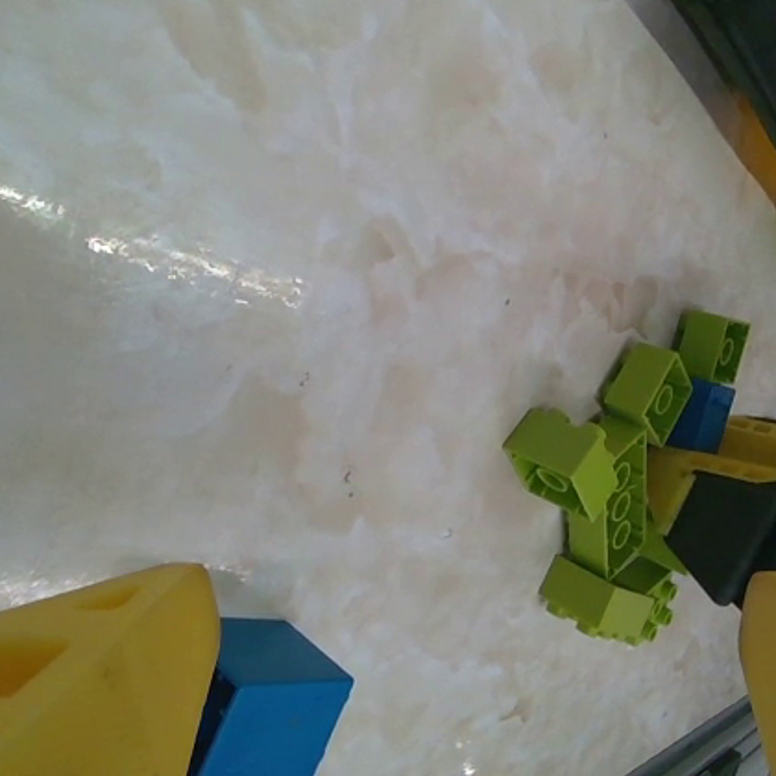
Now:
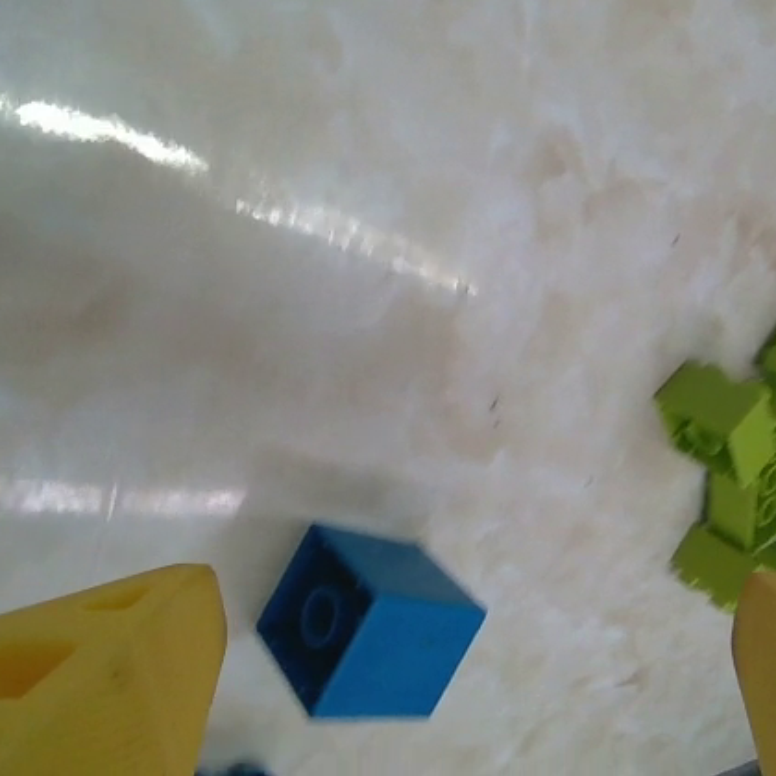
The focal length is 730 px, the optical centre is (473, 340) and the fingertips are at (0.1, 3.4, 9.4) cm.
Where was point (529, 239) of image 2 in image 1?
[365, 319]
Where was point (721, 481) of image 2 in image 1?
[574, 516]
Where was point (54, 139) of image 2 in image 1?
out of view
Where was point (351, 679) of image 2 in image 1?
[221, 769]
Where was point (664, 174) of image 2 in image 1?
[489, 245]
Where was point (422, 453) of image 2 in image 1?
[278, 533]
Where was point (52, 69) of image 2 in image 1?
out of view
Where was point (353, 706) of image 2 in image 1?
out of view
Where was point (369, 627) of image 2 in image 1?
[233, 718]
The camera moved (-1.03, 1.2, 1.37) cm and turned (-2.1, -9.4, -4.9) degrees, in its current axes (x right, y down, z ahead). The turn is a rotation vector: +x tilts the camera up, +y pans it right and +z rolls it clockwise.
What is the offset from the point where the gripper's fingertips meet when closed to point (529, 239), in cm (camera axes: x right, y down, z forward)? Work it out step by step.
In image 1: (365, 319)
Lens distortion: small
Without the rotation = (365, 319) rotated by (2.1, 9.4, 4.9) degrees = (489, 289)
Shift in y = 289 - 239 = 50 px
Pixels from centre = 289 - 340 = -51 px
Depth = (focal length * move down - pixels from centre * move ahead) / shift = (730 * 1.2 - (-51) * 1.37) / 50 = (876 - (-69.87)) / 50 = 945.87 / 50 = 18.9 cm
Right of the camera = (x - centre x) * depth / focal length = (529 - 473) * 18.9 / 730 = 1.4 cm
Down from the camera = (y - centre y) * depth / focal length = (239 - 340) * 18.9 / 730 = -2.6 cm
From the fingertips = (right, down, depth) - fingertips = (1.4, -2.6, 18.9) - (0.1, 3.4, 9.4) = (1.3, -6.0, 9.5) cm
Is that point where the fingertips would close? no
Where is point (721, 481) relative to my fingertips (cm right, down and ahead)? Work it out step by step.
In image 1: (574, 516)
Lens distortion: small
Without the rotation = (574, 516) rotated by (2.1, 9.4, 4.9) degrees = (684, 507)
Shift in x = 684 - 721 = -37 px
Pixels from centre = 684 - 473 = 211 px
Depth = (focal length * move right - pixels from centre * move ahead) / shift = (730 * (-1.03) - 211 * 1.37) / (-37) = (-751.9 - 289.07) / (-37) = -1040.97 / (-37) = 28.1 cm
Right of the camera = (x - centre x) * depth / focal length = (721 - 473) * 28.1 / 730 = 9.5 cm
Down from the camera = (y - centre y) * depth / focal length = (481 - 340) * 28.1 / 730 = 5.4 cm
From the fingertips = (right, down, depth) - fingertips = (9.5, 5.4, 28.1) - (0.1, 3.4, 9.4) = (9.4, 2.0, 18.7) cm
Is that point where the fingertips would close? no
